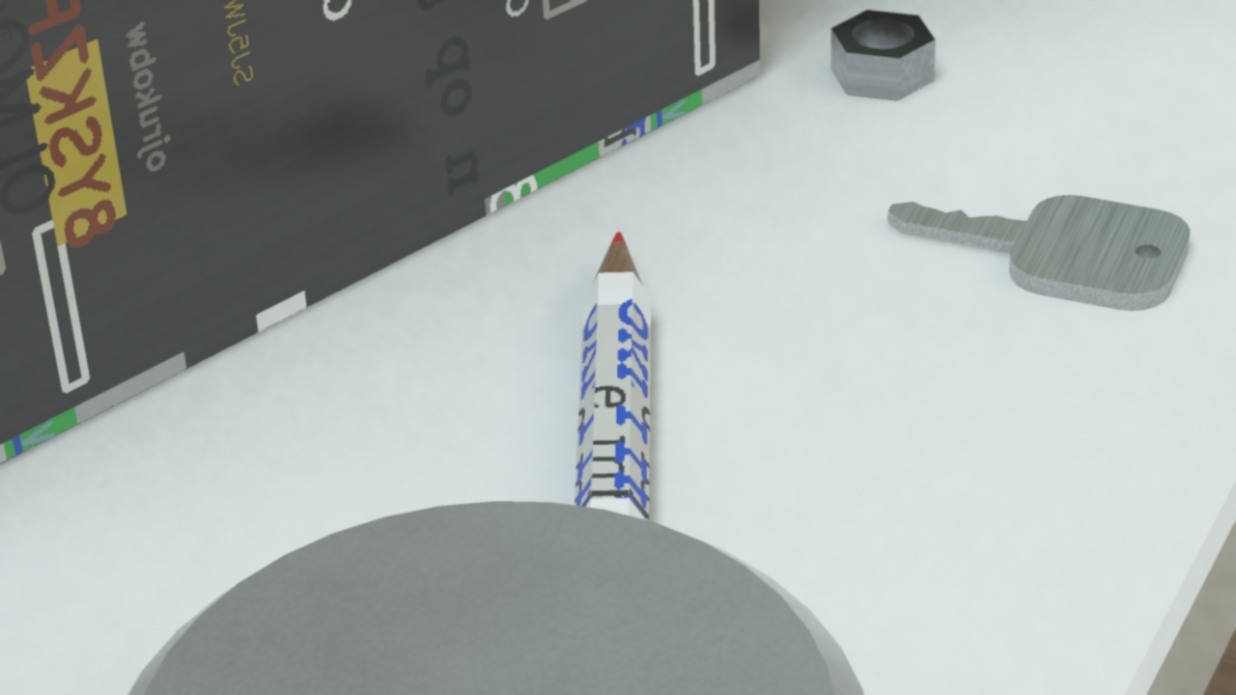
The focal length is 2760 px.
What's the camera's distance to the key near 1071,247, in cm? -> 43.1
Find the depth of the nut near 883,54. Report lengths in cm. -> 47.2
How far into the scene is the spot at 904,310, counting from the camera, in cm? -> 42.4
How much distance separates the camera from the spot at 48,503, in cm? -> 39.3
Compute the depth of the spot at 601,658 in camera coordinates. Report lengths in cm. -> 30.8
camera to the spot at 994,271 distance pls
Report lengths in cm. -> 43.2
Can you tell if the spot at 327,13 is more than 20 cm away from the camera? -> Yes
Can you measure the nut near 883,54 to the key near 1071,247, in cm? -> 6.0
